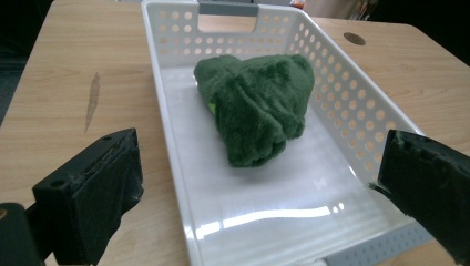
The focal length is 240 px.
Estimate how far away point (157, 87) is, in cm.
17.8
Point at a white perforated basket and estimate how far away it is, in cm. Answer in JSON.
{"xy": [345, 105], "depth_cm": 27.2}
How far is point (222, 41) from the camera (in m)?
0.322
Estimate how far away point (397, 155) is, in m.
0.081
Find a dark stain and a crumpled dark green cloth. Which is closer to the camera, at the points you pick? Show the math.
Dark stain: pixel (92, 96), depth ≈ 26.6 cm
Crumpled dark green cloth: pixel (255, 109), depth ≈ 20.1 cm
Compare the depths: 20.1 < 26.6
Closer: crumpled dark green cloth
